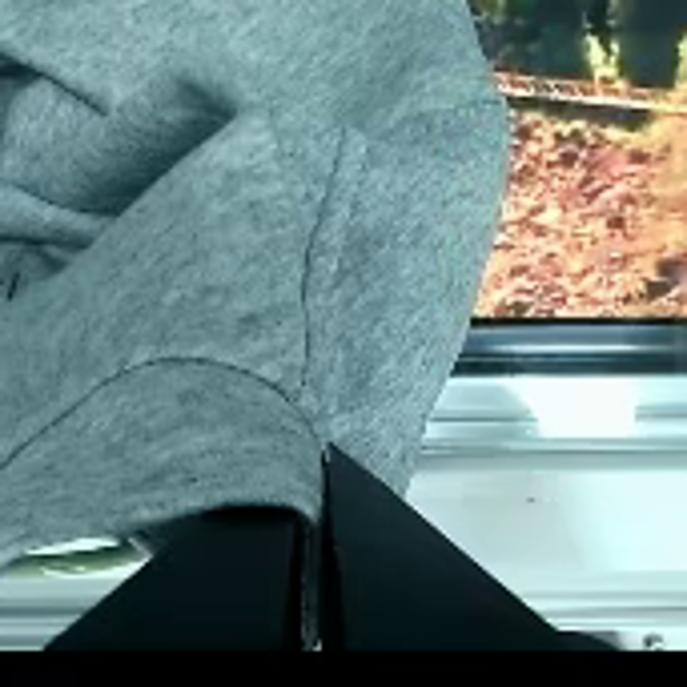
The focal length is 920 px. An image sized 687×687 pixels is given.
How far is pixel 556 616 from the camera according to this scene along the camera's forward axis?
1.457 ft

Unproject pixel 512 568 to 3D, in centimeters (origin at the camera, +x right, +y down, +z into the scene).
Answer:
(8.1, 10.8, 44.4)

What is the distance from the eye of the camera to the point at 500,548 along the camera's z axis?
44.0 centimetres

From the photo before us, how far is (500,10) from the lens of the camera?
35.2cm

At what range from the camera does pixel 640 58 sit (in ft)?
1.19

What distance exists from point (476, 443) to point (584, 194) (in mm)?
120

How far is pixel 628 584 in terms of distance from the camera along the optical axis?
44.5 centimetres

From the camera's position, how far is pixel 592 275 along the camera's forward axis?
0.40 m

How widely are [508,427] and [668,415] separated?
7.1 cm

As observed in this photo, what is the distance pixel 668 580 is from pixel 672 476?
0.188ft

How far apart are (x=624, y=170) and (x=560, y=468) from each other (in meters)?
0.14

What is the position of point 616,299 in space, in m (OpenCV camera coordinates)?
(0.117, -0.019, 0.401)

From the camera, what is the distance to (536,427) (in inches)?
16.51

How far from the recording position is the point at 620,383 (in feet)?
1.35

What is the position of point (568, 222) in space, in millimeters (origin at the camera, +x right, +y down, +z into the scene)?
(93, -50, 387)

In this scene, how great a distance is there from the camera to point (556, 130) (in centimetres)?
37.1

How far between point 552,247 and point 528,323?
0.116 ft

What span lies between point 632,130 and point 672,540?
0.19m
